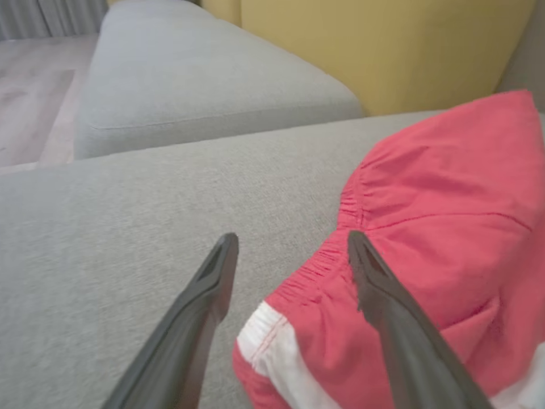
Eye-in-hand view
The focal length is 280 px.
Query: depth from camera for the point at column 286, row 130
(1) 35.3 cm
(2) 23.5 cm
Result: 1
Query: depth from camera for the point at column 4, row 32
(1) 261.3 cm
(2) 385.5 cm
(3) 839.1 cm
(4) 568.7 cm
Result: 1
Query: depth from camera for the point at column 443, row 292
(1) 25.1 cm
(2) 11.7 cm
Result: 2
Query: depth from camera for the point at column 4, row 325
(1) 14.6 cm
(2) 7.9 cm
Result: 1
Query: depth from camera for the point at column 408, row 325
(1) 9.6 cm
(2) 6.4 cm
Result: 2
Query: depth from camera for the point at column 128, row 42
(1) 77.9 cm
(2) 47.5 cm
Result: 1
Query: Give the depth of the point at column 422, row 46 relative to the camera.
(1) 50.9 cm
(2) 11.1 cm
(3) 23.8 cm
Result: 1
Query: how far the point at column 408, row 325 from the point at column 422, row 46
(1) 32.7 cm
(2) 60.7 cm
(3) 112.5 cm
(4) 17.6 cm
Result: 2
